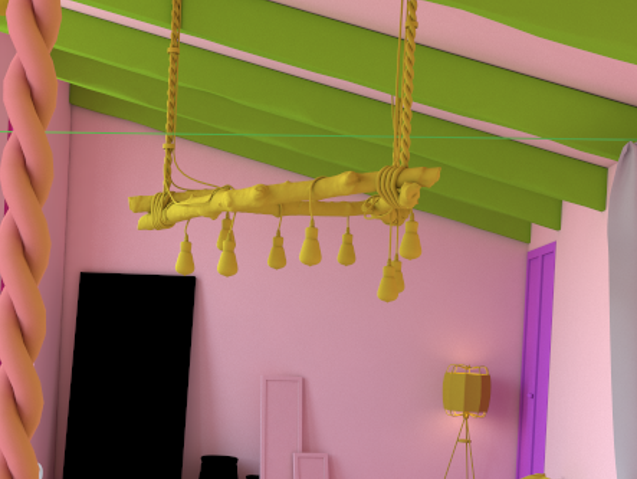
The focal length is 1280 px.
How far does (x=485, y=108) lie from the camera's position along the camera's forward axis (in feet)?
22.2

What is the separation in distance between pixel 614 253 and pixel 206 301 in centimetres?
647

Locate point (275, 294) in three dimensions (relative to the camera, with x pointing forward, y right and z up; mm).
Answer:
(12434, -422, -533)

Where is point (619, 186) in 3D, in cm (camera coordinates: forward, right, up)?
(653, 147, 25)

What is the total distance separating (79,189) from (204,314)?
1.76 metres

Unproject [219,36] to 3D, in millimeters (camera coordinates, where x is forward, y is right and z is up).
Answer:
(6834, -530, 1071)

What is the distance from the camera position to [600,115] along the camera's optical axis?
6757 millimetres

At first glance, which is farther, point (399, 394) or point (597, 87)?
point (399, 394)

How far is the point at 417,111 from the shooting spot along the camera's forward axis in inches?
346

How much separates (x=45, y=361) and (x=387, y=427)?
11.0 feet

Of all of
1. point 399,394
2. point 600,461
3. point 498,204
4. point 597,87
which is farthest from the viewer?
point 399,394

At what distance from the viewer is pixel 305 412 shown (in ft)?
40.5

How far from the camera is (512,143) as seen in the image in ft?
28.8

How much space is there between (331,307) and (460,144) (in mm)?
3949

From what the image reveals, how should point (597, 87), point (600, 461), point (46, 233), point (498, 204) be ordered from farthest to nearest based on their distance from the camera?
1. point (498, 204)
2. point (600, 461)
3. point (597, 87)
4. point (46, 233)

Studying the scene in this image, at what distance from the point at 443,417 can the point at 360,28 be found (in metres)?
6.26

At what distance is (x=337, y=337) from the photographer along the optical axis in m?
12.4

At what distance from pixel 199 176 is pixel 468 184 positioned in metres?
3.07

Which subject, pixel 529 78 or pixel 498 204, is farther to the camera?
pixel 498 204

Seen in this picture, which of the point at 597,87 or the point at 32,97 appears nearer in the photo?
the point at 32,97

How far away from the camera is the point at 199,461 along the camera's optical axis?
1235 centimetres

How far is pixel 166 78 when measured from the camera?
29.1ft

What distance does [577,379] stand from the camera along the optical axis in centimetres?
937
